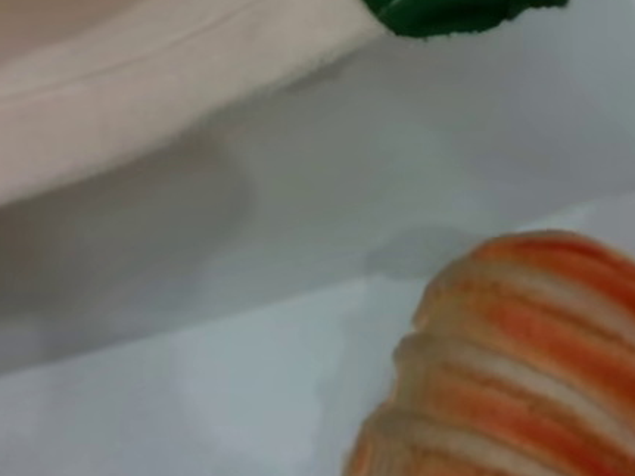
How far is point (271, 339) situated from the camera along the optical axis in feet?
0.734

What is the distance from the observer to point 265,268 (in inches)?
9.08

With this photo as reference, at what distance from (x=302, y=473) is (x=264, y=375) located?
25 mm

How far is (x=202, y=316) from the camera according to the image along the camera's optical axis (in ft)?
0.737

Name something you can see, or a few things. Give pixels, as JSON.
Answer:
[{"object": "bread", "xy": [514, 407]}]

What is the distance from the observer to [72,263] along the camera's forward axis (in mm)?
228

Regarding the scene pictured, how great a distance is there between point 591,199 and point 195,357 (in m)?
0.114

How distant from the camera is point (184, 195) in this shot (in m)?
0.237

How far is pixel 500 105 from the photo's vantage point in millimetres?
255

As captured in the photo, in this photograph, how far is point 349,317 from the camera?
0.228 meters

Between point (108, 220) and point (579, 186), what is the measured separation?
5.01 inches

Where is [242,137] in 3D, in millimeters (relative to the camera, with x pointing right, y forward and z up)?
(-21, 244, 28)

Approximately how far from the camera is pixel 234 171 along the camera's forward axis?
0.789 ft

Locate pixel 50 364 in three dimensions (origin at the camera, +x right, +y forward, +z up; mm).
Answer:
(-65, 217, -31)

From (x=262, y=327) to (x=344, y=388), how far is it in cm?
2.5
